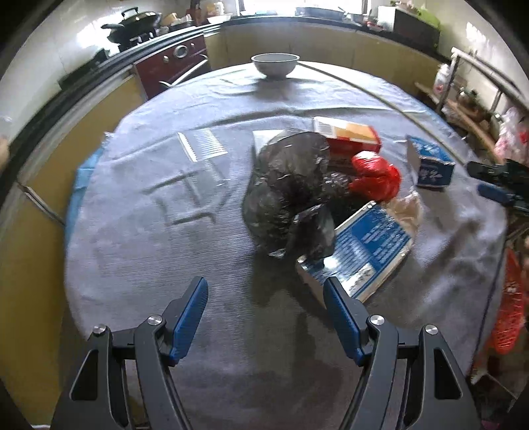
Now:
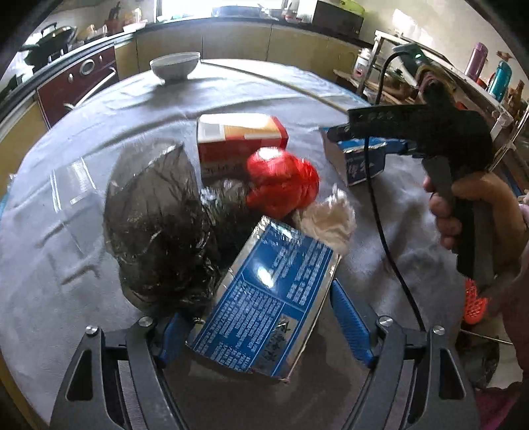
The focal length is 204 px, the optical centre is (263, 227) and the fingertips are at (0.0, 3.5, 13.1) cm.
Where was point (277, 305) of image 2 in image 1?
[366, 256]
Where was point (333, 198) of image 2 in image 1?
[409, 196]
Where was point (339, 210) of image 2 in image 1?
[412, 206]
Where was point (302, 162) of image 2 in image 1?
[391, 165]
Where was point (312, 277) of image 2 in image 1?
[392, 248]
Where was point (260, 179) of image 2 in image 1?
[362, 171]
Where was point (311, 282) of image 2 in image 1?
[391, 251]
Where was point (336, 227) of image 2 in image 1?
[409, 218]
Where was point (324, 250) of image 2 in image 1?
[405, 235]
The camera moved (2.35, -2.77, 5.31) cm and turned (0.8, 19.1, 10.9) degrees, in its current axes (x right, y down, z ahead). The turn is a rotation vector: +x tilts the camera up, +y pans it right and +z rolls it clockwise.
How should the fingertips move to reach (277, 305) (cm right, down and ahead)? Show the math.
In image 1: (366, 256)
Lens distortion: noticeable, but triangulation still works here
Without the rotation = (366, 256) rotated by (-0.8, -19.1, -10.9) degrees = (294, 244)
Disparity in y = 244 - 305 = -61 px
Pixels from centre = 244 - 227 = 17 px
Depth = (focal length * move down - pixels from centre * move ahead) / disparity = (204 * (-2.77) - 17 * 5.31) / (-61) = (-565.08 - 90.27) / (-61) = -655.35 / (-61) = 10.7 cm
Right of the camera: about 0.8 cm
Down from the camera: about 4.3 cm
From the fingertips = (right, down, depth) - fingertips = (0.8, 4.3, 10.7) - (0.0, 3.5, 13.1) = (0.8, 0.8, -2.4) cm
Would the fingertips close on that exact spot? maybe
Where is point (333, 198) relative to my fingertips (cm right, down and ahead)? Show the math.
In image 1: (409, 196)
Lens distortion: too large to triangulate
Estimated depth: about 14.2 cm
Right of the camera: about 5.1 cm
Down from the camera: about -2.1 cm
From the fingertips = (right, down, depth) - fingertips = (5.1, -2.1, 14.2) - (0.0, 3.5, 13.1) = (5.1, -5.6, 1.1) cm
Would the fingertips close on that exact spot? no
